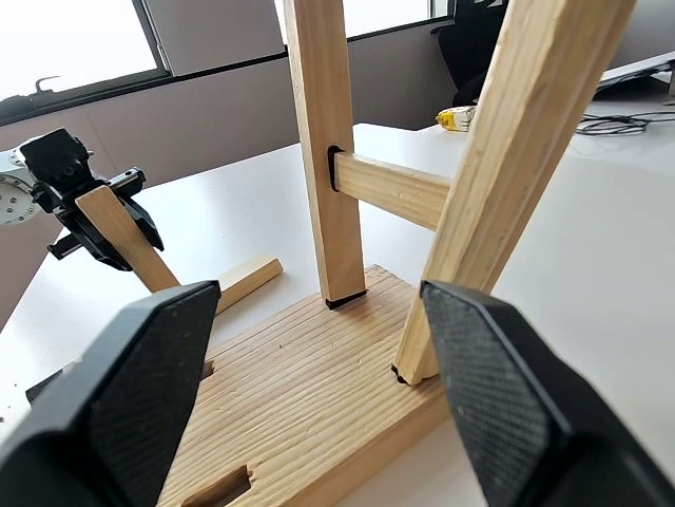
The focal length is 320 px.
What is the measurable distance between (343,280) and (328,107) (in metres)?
0.124

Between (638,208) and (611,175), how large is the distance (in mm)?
94

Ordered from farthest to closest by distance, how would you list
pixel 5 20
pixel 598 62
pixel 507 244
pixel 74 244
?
pixel 5 20 → pixel 74 244 → pixel 507 244 → pixel 598 62

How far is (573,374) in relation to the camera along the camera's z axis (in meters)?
0.057

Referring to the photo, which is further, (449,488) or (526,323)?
(449,488)

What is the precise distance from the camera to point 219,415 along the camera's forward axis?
0.662 feet

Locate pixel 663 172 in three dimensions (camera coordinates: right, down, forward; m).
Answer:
(0.418, -0.123, 0.392)

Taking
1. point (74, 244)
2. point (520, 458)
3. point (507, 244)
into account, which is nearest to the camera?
point (520, 458)

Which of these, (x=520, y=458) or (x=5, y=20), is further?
(x=5, y=20)

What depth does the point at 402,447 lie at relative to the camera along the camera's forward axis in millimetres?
187

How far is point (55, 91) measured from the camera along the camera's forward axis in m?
1.200

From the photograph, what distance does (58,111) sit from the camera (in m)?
1.137

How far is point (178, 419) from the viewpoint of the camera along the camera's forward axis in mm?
80

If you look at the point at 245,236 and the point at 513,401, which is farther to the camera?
the point at 245,236

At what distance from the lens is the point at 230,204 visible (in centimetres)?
59.2

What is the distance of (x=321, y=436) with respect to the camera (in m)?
0.179

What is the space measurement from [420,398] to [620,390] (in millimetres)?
125

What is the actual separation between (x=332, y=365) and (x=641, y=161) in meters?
0.516

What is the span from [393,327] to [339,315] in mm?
45

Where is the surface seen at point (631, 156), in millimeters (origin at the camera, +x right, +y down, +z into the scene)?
(423, -160, 442)

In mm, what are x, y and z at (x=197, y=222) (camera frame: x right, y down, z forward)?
(-224, -86, 555)

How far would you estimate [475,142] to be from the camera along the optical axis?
0.113 meters

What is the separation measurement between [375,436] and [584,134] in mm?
635
